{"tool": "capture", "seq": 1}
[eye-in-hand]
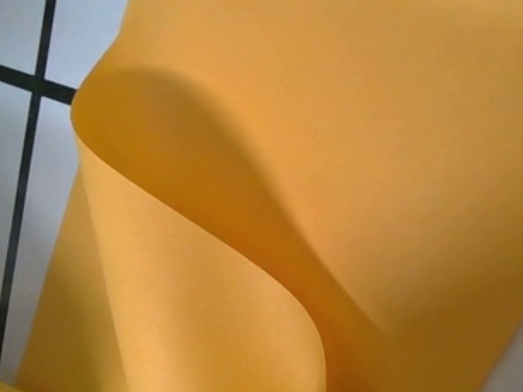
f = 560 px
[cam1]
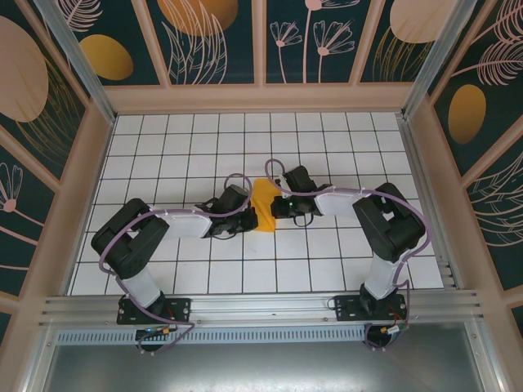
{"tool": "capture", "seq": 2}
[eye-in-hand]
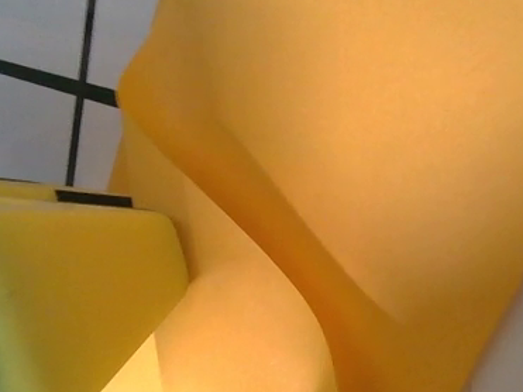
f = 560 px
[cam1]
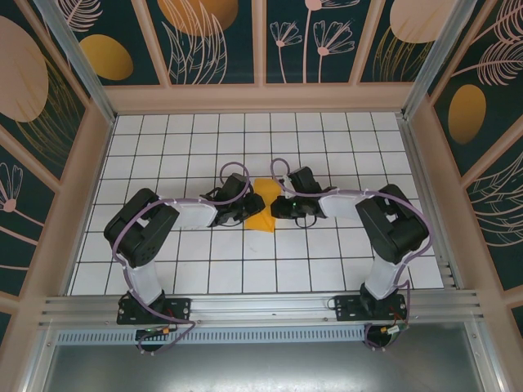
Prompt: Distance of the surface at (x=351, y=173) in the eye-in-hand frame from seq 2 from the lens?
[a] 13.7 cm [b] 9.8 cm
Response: b

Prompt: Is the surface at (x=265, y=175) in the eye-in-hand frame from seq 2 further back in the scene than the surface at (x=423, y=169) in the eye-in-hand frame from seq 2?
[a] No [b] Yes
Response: b

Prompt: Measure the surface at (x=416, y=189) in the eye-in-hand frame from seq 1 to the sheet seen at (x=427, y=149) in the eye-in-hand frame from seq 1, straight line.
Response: 0.7 cm

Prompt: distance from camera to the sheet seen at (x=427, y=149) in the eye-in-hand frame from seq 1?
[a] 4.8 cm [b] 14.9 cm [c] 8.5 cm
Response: c

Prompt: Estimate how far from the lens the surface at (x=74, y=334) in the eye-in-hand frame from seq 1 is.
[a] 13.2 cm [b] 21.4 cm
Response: a

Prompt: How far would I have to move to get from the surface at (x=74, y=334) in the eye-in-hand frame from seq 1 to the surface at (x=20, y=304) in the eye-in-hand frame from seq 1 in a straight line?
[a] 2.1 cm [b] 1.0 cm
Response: a

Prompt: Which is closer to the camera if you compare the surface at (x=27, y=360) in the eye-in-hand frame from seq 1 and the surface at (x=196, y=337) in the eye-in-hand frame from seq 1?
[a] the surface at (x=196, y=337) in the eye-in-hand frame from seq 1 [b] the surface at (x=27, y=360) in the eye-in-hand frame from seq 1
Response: a

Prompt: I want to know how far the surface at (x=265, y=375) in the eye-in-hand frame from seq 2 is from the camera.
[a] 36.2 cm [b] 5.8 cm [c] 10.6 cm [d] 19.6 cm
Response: c

